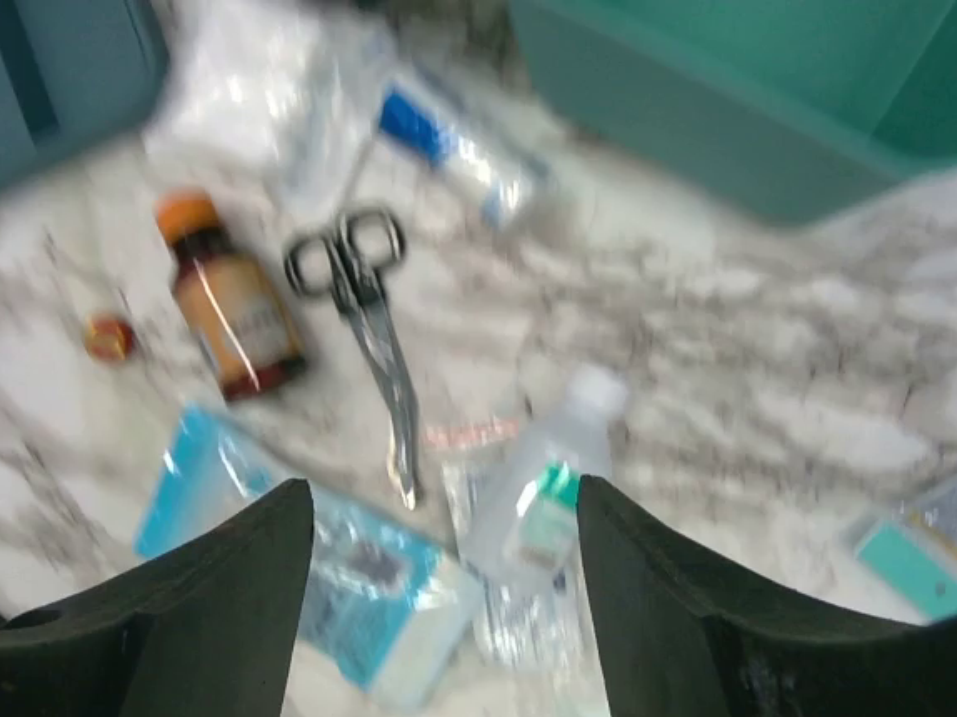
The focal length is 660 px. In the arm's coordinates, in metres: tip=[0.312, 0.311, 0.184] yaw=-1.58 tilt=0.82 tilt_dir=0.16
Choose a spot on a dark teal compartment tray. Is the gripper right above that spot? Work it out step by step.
Dark teal compartment tray: pixel (692, 75)
Spot straight below the gripper: (519, 421)
Error right in the picture ~ 0.061 m
Error up in the picture ~ 0.107 m
Picture right, in the arm's axes = (cos(yaw), sin(yaw)) = (cos(-1.58), sin(-1.58)) = (-0.009, -1.000)
Picture up, in the arm's axes = (-sin(yaw), cos(yaw)) = (1.000, -0.009)
Move = error right * picture right + error up * picture up = 0.061 * (-0.009, -1.000) + 0.107 * (1.000, -0.009) = (0.106, -0.062) m
New position = tip + move = (0.312, 0.311) + (0.106, -0.062) = (0.418, 0.249) m
Length of the move = sqrt(0.106**2 + (-0.062)**2) = 0.123 m
Lined up (within 0.02 m)? 0.123 >= 0.02, so no
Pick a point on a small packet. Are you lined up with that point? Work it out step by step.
Small packet: pixel (389, 607)
Spot straight below the gripper: (519, 421)
Error right in the picture ~ -0.063 m
Error up in the picture ~ -0.091 m
Picture right, in the arm's axes = (cos(yaw), sin(yaw)) = (cos(-1.58), sin(-1.58)) = (-0.009, -1.000)
Picture up, in the arm's axes = (-sin(yaw), cos(yaw)) = (1.000, -0.009)
Move = error right * picture right + error up * picture up = -0.063 * (-0.009, -1.000) + (-0.091) * (1.000, -0.009) = (-0.090, 0.064) m
New position = tip + move = (0.312, 0.311) + (-0.090, 0.064) = (0.222, 0.375) m
Length of the move = sqrt((-0.090)**2 + 0.064**2) = 0.110 m
Lined up (within 0.02 m)? 0.110 >= 0.02, so no
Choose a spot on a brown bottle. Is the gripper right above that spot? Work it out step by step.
Brown bottle: pixel (234, 309)
Spot straight below the gripper: (519, 421)
Error right in the picture ~ -0.124 m
Error up in the picture ~ 0.055 m
Picture right, in the arm's axes = (cos(yaw), sin(yaw)) = (cos(-1.58), sin(-1.58)) = (-0.009, -1.000)
Picture up, in the arm's axes = (-sin(yaw), cos(yaw)) = (1.000, -0.009)
Move = error right * picture right + error up * picture up = -0.124 * (-0.009, -1.000) + 0.055 * (1.000, -0.009) = (0.056, 0.124) m
New position = tip + move = (0.312, 0.311) + (0.056, 0.124) = (0.368, 0.435) m
Length of the move = sqrt(0.056**2 + 0.124**2) = 0.136 m
Lined up (within 0.02 m)? 0.136 >= 0.02, so no
